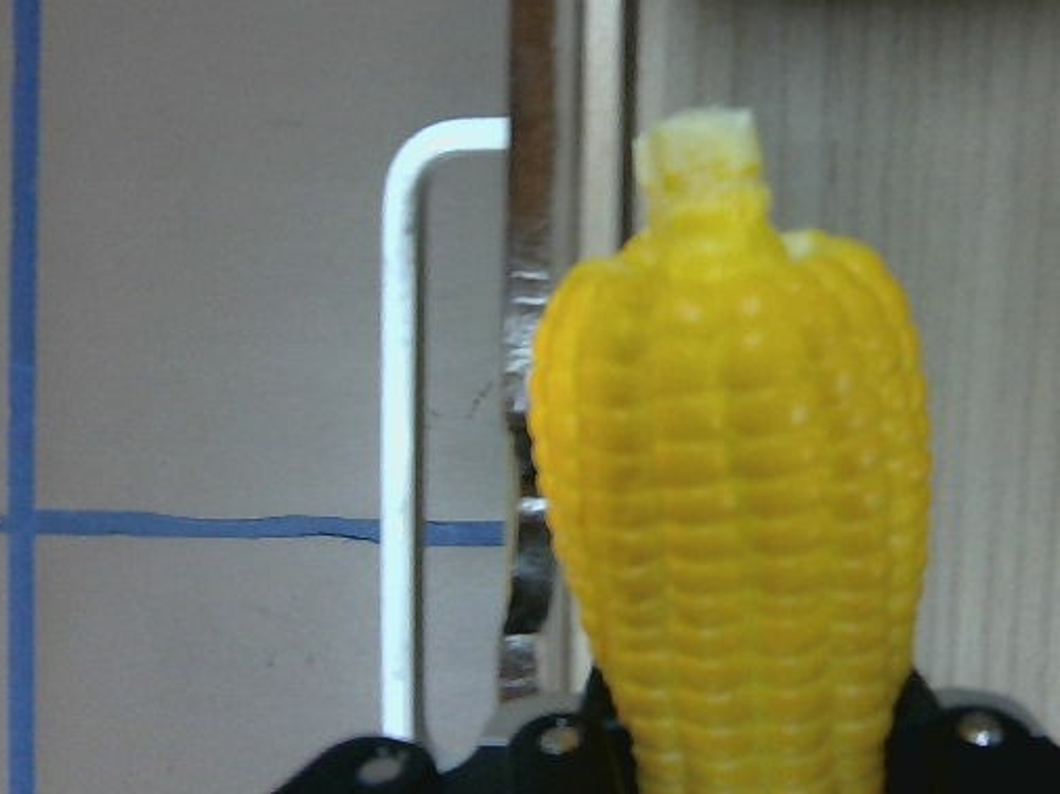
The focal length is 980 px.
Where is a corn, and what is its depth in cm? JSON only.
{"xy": [729, 412], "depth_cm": 11.0}
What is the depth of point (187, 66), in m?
0.37
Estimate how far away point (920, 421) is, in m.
0.12
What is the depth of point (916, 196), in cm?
29.1
